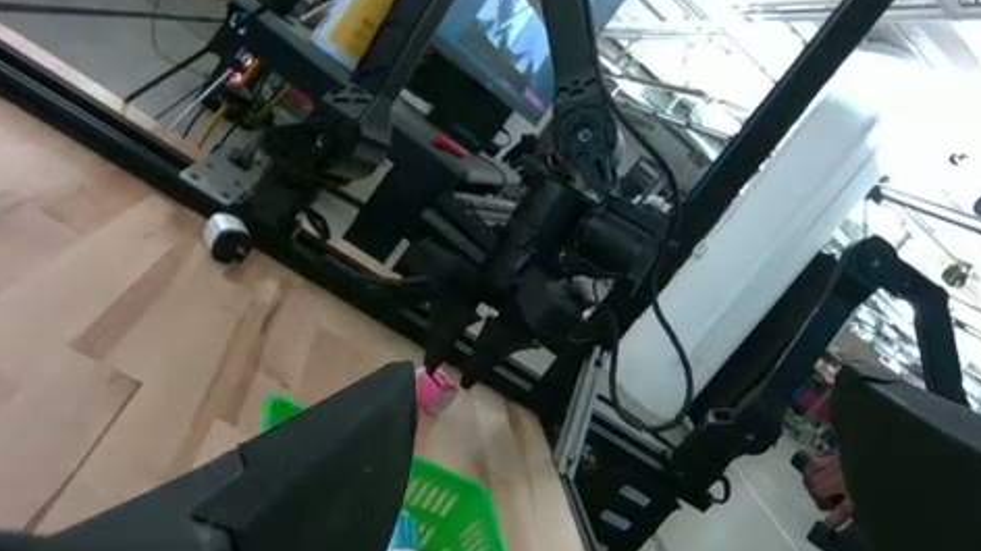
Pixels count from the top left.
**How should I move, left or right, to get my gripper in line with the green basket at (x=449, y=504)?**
left

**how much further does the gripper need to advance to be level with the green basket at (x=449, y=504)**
24.4 centimeters

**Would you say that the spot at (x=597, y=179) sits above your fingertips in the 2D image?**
yes

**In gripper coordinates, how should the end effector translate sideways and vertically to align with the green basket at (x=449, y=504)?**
left 8.2 centimeters, down 22.2 centimeters

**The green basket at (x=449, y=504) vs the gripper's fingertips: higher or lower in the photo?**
lower

